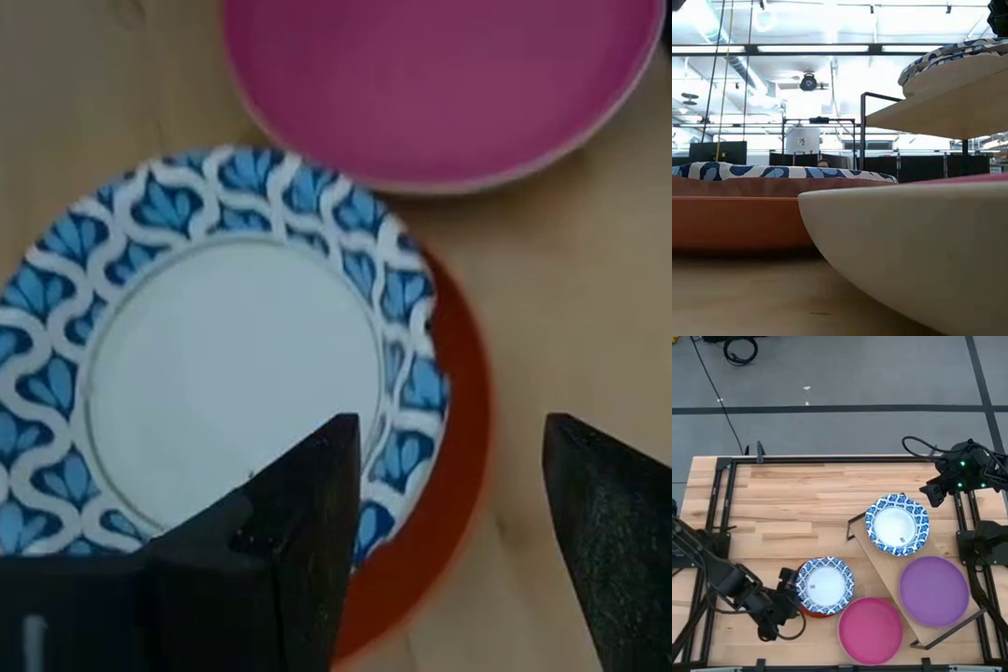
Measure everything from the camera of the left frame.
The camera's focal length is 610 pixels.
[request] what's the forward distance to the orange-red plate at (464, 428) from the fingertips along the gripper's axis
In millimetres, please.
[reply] 115 mm
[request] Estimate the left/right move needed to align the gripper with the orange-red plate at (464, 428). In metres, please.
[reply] right by 0.01 m
